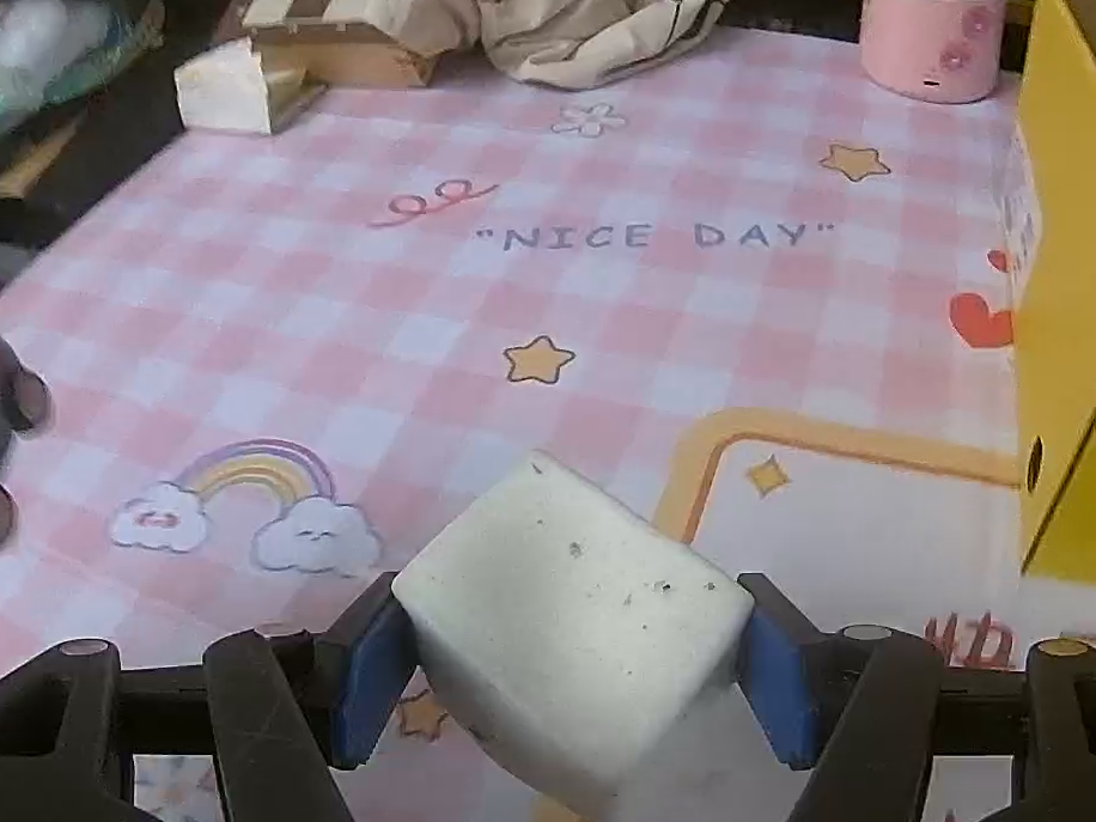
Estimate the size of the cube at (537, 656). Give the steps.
Actual span ≈ 4.1 cm
Opposite edges: (470, 731), (653, 528)
Span in the image = √((653 − 470)² + (731 − 528)²) = 273 px
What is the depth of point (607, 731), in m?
0.114
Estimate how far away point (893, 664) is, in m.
0.090
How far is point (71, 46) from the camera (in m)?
0.476
